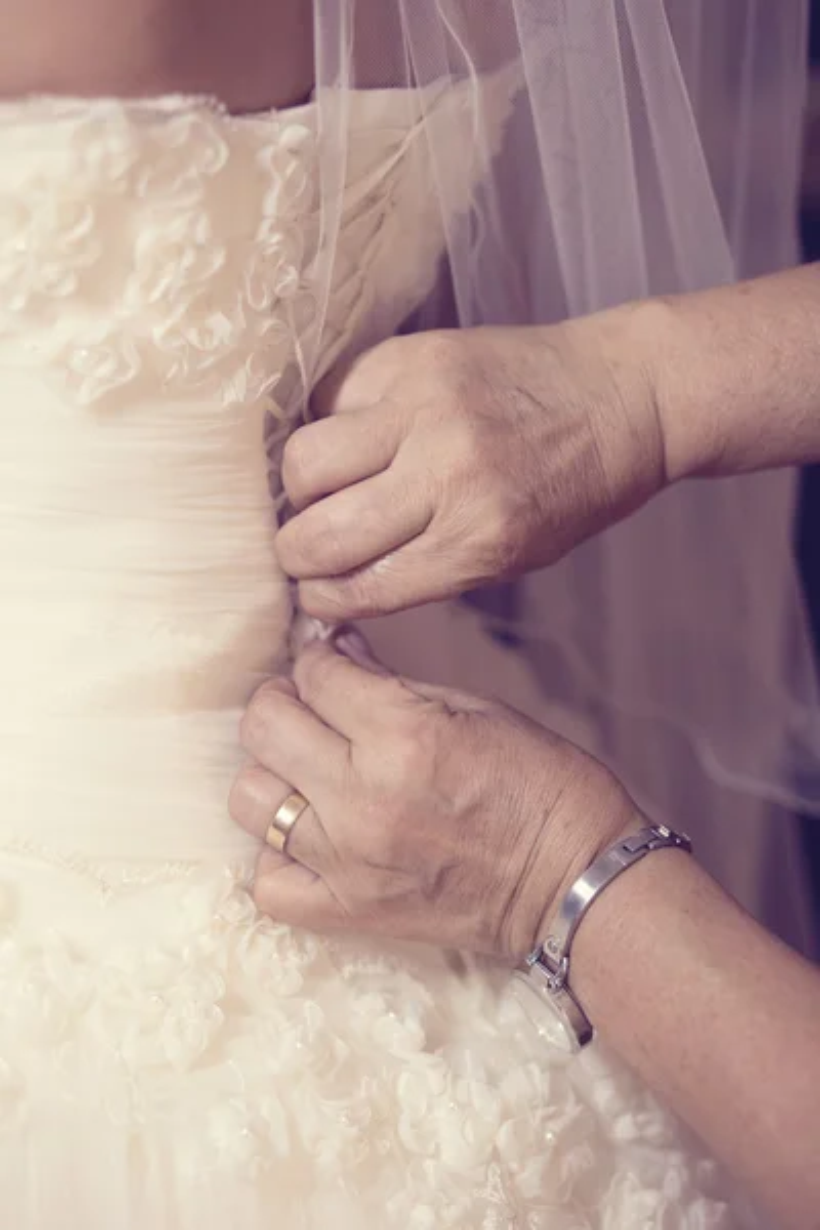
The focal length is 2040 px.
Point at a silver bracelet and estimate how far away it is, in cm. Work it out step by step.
Pixel: (568, 921)
Edges: (546, 1003), (652, 825)
Size in pixels = √((652 - 546)² + (1003 - 825)²) = 207 px
Real size ≈ 6.2 cm
Depth = focal length · real size / size in pixels = 2040 · 6.2 / 207 = 61.1 cm
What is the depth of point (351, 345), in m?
0.67
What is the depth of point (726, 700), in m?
0.77
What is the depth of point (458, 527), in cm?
61.0
